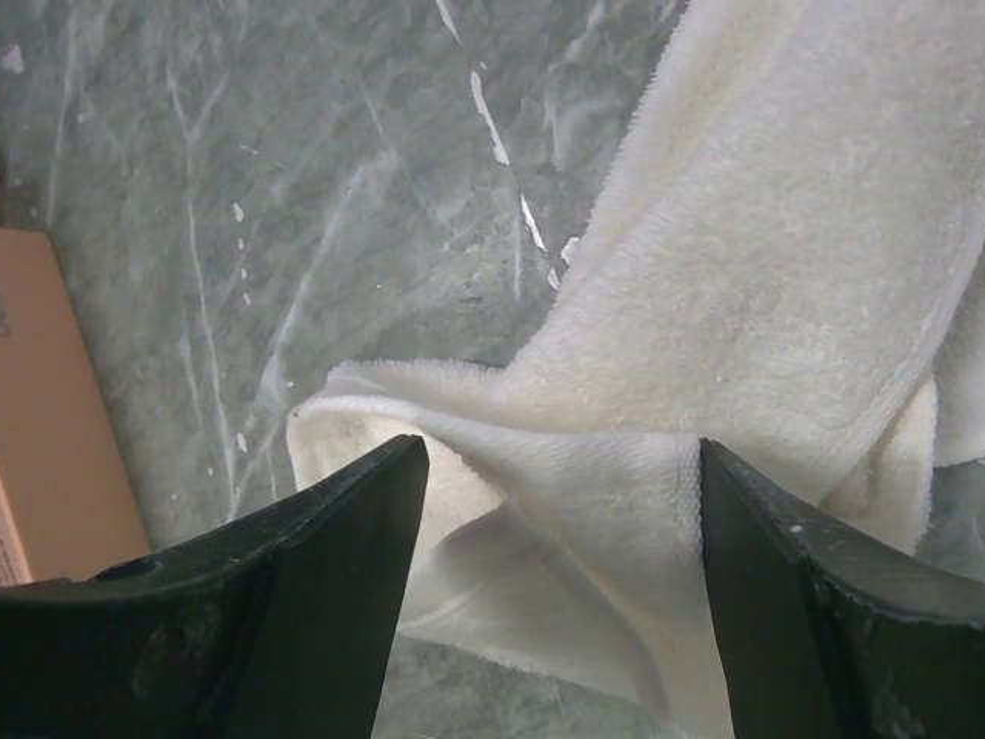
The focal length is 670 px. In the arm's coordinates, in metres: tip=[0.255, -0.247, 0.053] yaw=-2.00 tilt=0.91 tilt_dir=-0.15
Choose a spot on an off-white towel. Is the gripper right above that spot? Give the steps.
Off-white towel: at (828, 142)
Spot straight below the gripper: (557, 451)
Offset right in the picture: about 0.056 m
Offset up in the picture: about 0.065 m
Picture right, in the arm's axes = (cos(yaw), sin(yaw)) = (cos(-2.00), sin(-2.00)) = (-0.416, -0.909)
Picture up, in the arm's axes = (-sin(yaw), cos(yaw)) = (0.909, -0.416)
Move = offset right * picture right + offset up * picture up = 0.056 * (-0.416, -0.909) + 0.065 * (0.909, -0.416) = (0.036, -0.078) m
New position = tip + move = (0.255, -0.247) + (0.036, -0.078) = (0.291, -0.325) m
Length of the move = sqrt(0.036^2 + (-0.078)^2) = 0.086 m
Lined up (within 0.02 m)? 0.086 >= 0.02, so no
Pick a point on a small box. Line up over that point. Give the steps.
Small box: at (22, 419)
Spot straight below the gripper: (557, 451)
Offset right in the picture: about -0.213 m
Offset up in the picture: about -0.004 m
Picture right, in the arm's axes = (cos(yaw), sin(yaw)) = (cos(-2.00), sin(-2.00)) = (-0.416, -0.909)
Picture up, in the arm's axes = (-sin(yaw), cos(yaw)) = (0.909, -0.416)
Move = offset right * picture right + offset up * picture up = -0.213 * (-0.416, -0.909) + (-0.004) * (0.909, -0.416) = (0.085, 0.195) m
New position = tip + move = (0.255, -0.247) + (0.085, 0.195) = (0.340, -0.052) m
Length of the move = sqrt(0.085^2 + 0.195^2) = 0.213 m
Lined up to begin with (within 0.02 m)? 0.213 >= 0.02, so no
